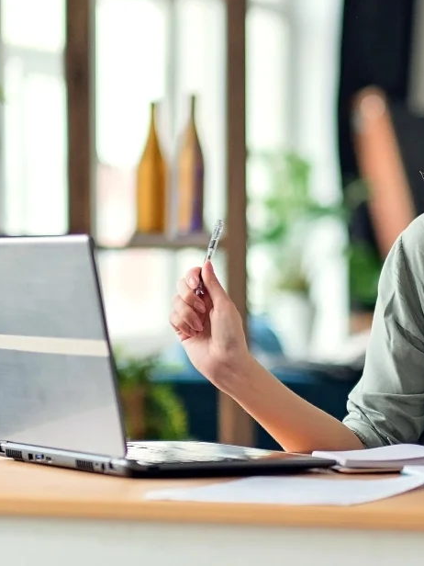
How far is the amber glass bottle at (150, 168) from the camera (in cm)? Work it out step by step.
Opposite edges: (151, 104), (150, 234)
Physical size: about 32.4 cm
Apparent size = sqrt((151 - 150)^2 + (234 - 104)^2) = 130 px
Focal length: about 1360 px
Distance = focal length * physical size / apparent size = 1360 * 32.4 / 130 = 339.0 cm
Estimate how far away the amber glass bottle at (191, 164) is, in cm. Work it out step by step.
Opposite edges: (191, 96), (191, 234)
Physical size: about 34.5 cm
Apparent size = 234 - 96 = 138 px
Distance = focal length * physical size / apparent size = 1360 * 34.5 / 138 = 340.0 cm
